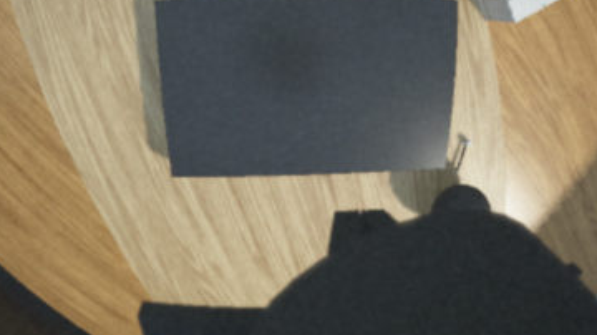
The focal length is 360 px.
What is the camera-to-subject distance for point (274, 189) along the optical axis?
1.161 feet

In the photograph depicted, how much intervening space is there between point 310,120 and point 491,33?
8.08 inches

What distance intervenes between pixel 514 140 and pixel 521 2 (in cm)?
16.2

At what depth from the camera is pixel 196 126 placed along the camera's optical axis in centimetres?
29.4

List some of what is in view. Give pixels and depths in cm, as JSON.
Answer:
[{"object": "box", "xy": [305, 83], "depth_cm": 28.7}]

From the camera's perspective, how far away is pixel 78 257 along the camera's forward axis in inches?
14.83

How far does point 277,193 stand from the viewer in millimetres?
356

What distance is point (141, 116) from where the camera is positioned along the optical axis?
1.029ft

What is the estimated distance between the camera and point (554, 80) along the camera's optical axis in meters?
0.333

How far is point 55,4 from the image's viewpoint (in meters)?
0.260

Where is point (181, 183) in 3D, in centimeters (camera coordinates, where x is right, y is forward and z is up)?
(-11.5, 34.4, -1.7)

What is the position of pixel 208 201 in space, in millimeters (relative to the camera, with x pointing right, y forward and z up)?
(-90, 354, -35)

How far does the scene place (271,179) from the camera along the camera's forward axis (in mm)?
349
